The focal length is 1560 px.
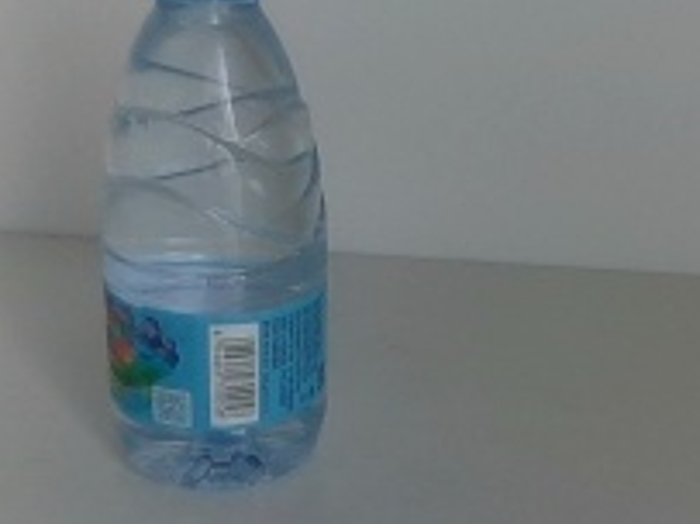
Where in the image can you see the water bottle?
[215,215]

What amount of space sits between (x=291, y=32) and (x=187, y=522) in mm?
239

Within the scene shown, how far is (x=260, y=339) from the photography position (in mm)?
481

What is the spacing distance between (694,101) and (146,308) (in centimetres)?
26.9

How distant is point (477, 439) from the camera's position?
530mm

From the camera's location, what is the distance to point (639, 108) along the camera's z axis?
2.099ft

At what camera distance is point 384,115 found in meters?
0.65

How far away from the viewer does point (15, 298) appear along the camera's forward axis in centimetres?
61.9

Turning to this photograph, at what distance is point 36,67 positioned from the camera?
0.66m

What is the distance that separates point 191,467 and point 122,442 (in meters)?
0.04

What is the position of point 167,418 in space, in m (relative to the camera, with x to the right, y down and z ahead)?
(-0.055, 0.048, 0.486)

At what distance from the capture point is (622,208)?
0.66m

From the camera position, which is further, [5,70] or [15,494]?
[5,70]

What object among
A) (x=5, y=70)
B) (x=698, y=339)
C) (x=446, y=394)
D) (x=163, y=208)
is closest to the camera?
(x=163, y=208)

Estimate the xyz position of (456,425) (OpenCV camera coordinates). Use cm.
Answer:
(3.7, 5.7, 54.0)

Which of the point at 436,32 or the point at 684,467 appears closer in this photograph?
the point at 684,467

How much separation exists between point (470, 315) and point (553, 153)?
0.08m

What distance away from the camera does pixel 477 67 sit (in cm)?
64.1
